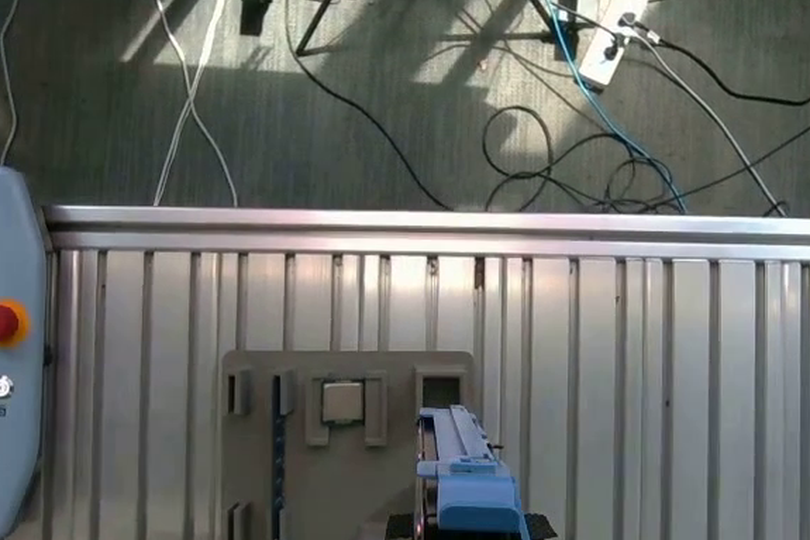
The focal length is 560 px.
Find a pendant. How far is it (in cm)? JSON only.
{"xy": [3, 402], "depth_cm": 43.2}
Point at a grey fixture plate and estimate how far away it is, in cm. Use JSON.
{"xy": [347, 523], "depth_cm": 45.6}
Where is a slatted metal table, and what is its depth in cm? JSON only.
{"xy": [685, 402], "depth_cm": 47.0}
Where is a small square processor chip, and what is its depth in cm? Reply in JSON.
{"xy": [344, 399], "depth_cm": 45.1}
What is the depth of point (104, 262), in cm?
47.6
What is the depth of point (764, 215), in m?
1.317
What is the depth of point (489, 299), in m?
0.472
